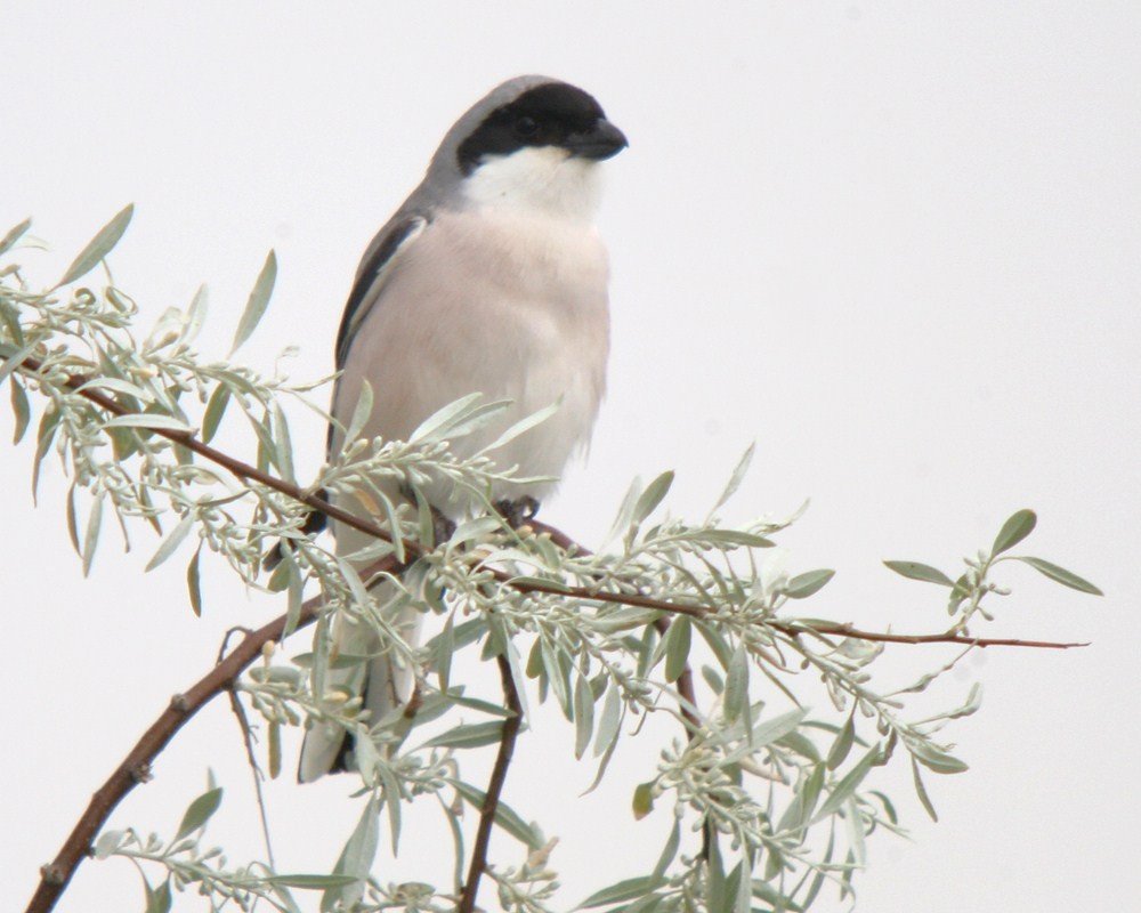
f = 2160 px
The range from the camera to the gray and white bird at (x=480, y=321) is 550 mm.
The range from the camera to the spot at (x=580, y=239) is 578 mm.
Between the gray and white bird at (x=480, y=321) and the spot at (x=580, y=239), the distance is 45 mm.
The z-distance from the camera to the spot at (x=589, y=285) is 570 mm.
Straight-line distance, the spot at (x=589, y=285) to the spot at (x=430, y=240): 44 mm.
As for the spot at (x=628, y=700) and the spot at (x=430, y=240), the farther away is the spot at (x=430, y=240).
